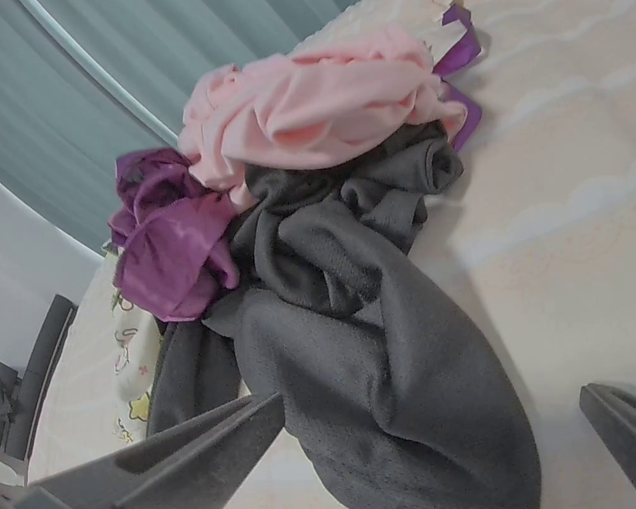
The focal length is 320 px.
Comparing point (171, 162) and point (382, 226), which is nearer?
point (382, 226)

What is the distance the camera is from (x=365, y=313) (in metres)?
0.14

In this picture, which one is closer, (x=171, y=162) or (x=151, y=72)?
(x=171, y=162)

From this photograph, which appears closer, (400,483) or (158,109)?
(400,483)

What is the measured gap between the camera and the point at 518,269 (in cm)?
11.1

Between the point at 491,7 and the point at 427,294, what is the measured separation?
316mm

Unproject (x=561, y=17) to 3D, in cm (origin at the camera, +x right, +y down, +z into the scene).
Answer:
(17.7, -18.9, 16.6)

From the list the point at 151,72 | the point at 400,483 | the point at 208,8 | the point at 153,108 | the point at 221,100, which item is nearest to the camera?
the point at 400,483

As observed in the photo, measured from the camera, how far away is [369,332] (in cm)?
12.9

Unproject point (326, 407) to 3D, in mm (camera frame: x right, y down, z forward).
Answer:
(1, 59, 122)

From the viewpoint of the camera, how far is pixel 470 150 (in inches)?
6.44

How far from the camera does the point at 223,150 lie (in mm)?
161

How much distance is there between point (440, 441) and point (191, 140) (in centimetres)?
22.2

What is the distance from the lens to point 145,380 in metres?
0.25

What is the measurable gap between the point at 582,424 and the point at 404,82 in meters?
0.15

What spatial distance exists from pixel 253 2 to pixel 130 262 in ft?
4.57

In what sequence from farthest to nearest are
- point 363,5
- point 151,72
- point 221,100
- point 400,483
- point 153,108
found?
point 153,108 > point 151,72 > point 363,5 > point 221,100 > point 400,483

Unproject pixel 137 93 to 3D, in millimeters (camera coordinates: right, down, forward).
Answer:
(-961, -771, 1522)

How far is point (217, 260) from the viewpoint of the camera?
0.627 feet

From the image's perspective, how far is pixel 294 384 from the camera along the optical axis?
0.441ft

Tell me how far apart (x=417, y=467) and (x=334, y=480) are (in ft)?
0.13

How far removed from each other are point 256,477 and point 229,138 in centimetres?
17.2

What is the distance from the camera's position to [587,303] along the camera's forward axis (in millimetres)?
85
